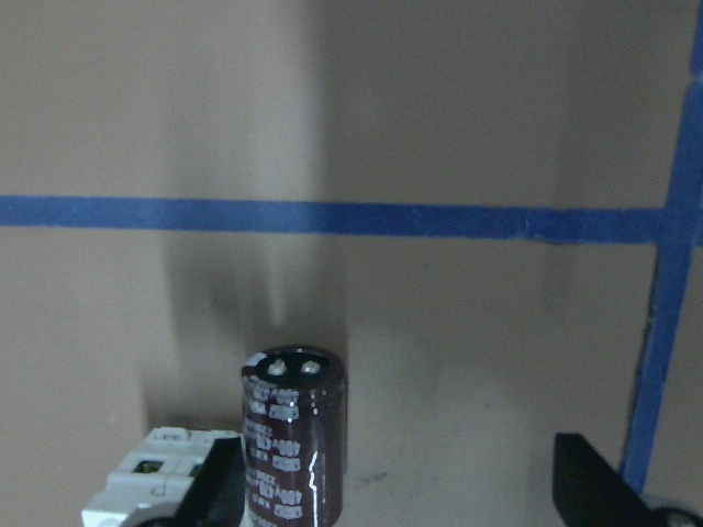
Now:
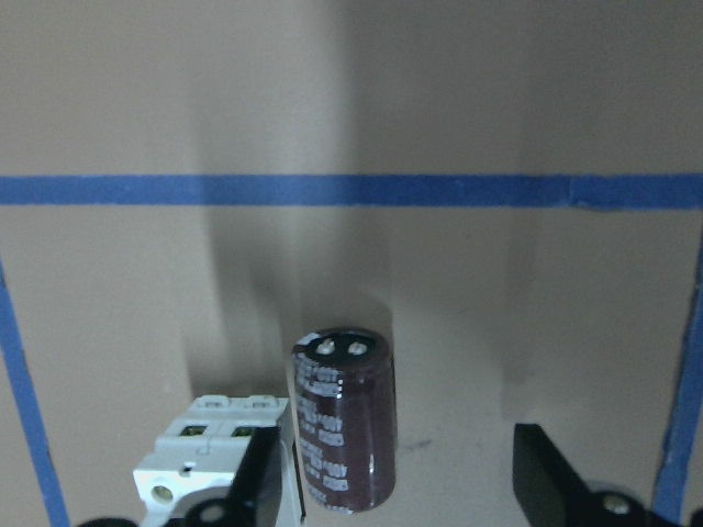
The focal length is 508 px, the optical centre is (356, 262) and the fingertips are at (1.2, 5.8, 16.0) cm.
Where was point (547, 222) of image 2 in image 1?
[504, 253]
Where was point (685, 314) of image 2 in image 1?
[639, 347]
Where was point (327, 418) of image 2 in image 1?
[284, 443]
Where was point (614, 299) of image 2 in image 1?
[571, 328]
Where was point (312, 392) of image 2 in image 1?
[268, 416]
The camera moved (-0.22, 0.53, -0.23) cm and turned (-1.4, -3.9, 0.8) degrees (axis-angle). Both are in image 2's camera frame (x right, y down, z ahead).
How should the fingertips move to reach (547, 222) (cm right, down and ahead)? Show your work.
Same point in image 1: (504, 253)
Lens distortion: small
With the camera's turn undone = (504, 253) rotated by (1.4, 3.9, -0.8) degrees = (542, 238)
Disparity in y = 238 − 222 = 16 px
Pixels from centre = 238 − 262 = -24 px
Depth = (focal length × move down − pixels from centre × move ahead) / disparity = (508 × 0.53 − (-24) × (-0.23)) / 16 = (269.24 − 5.52) / 16 = 263.72 / 16 = 16.5 cm
Right of the camera = (x − centre x) × depth / focal length = (547 − 356) × 16.5 / 508 = 6.2 cm
Down from the camera = (y − centre y) × depth / focal length = (222 − 262) × 16.5 / 508 = -1.3 cm
From the fingertips = (right, down, depth) − fingertips = (6.2, -1.3, 16.5) − (1.2, 5.8, 16.0) = (5.0, -7.1, 0.5) cm
Between the fingers? no
